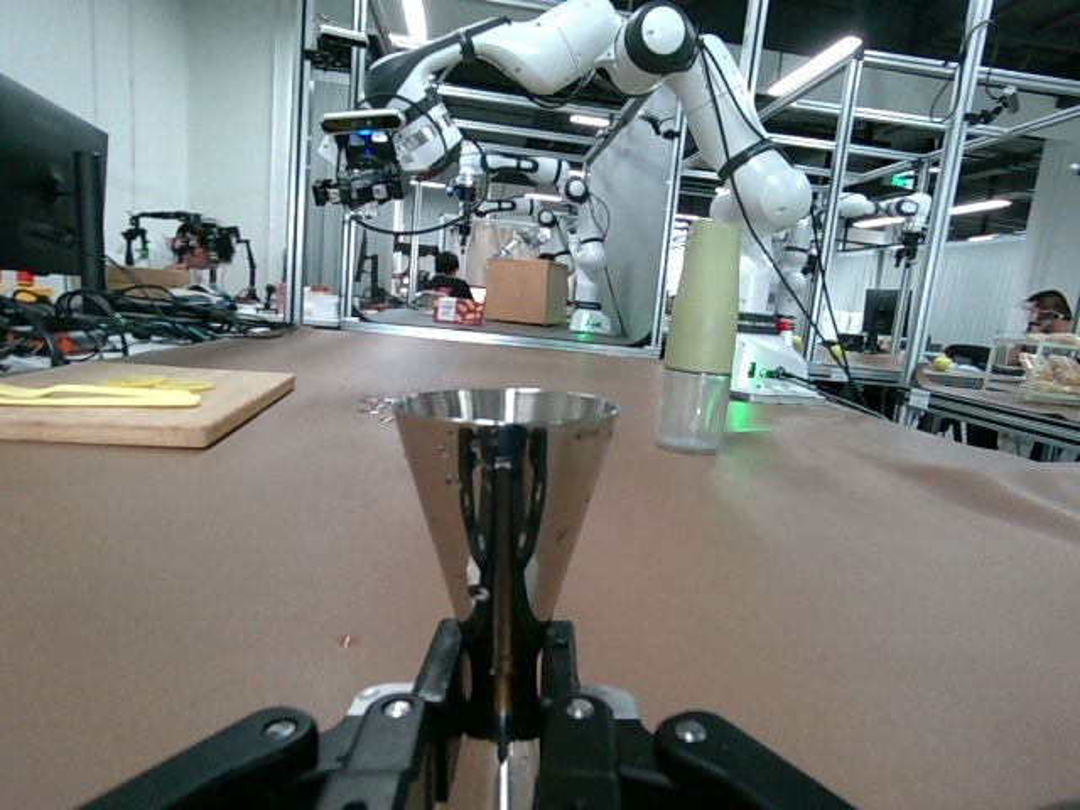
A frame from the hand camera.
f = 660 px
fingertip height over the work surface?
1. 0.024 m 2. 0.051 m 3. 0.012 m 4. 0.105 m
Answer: 2.
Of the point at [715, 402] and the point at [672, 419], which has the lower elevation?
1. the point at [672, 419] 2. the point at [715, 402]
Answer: 1.
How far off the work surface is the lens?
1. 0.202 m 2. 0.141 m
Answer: 2.
